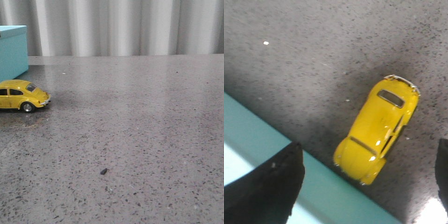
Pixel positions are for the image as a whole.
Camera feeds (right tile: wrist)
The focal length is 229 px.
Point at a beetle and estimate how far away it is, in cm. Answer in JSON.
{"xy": [376, 128], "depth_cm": 19.7}
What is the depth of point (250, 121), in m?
0.231
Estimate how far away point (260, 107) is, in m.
0.265
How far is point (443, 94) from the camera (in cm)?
22.6
